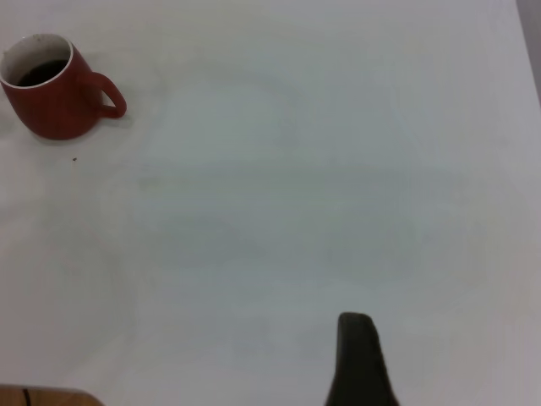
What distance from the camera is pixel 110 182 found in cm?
56.0

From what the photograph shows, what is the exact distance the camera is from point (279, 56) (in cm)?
64.2

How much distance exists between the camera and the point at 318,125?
589mm

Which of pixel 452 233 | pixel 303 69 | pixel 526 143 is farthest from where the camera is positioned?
pixel 303 69

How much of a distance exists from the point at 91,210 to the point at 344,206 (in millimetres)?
266

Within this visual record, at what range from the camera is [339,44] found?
64.9 cm

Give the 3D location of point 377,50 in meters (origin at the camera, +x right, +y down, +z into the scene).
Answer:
(0.138, -0.195, 0.641)

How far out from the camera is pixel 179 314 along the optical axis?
0.488 m

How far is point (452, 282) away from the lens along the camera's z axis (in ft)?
1.627

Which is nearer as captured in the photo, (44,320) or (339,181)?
(44,320)

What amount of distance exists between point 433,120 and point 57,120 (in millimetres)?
415

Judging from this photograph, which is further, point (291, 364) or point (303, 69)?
point (303, 69)

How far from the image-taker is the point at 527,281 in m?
0.494

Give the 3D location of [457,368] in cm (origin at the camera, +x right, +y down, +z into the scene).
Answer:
(16.9, 14.2, 45.8)

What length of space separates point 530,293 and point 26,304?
478mm

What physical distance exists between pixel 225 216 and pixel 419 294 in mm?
207

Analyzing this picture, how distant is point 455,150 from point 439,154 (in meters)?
0.018

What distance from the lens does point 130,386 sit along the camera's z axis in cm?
45.8

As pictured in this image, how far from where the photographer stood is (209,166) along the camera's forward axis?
567 mm

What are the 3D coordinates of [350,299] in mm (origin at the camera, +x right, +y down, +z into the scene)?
(80, 87, 490)

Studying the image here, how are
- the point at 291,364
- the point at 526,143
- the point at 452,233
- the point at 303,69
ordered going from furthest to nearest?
the point at 303,69 > the point at 526,143 > the point at 452,233 > the point at 291,364

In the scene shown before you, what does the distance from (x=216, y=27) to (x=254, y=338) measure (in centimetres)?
40.7
